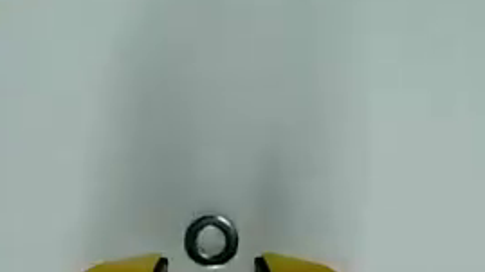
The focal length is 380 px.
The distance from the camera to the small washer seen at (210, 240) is 5.2 inches.
